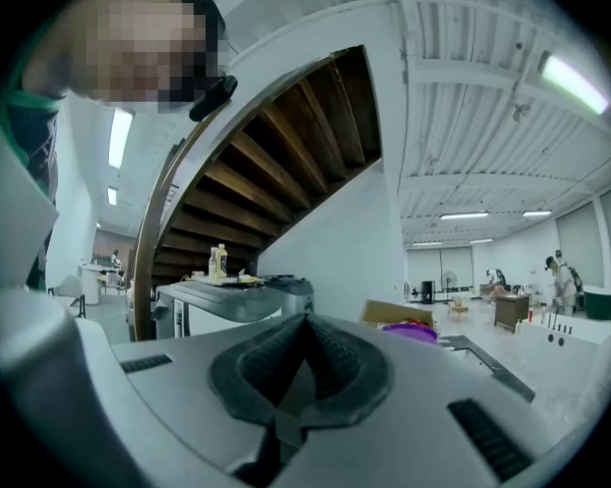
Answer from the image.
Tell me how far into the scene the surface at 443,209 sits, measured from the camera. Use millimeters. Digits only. 2907
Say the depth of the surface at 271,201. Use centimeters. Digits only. 152
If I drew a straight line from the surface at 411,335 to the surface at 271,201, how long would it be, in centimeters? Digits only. 153
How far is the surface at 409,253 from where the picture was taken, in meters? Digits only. 5.79
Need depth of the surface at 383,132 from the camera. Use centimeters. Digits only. 110
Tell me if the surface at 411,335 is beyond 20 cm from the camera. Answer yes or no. yes
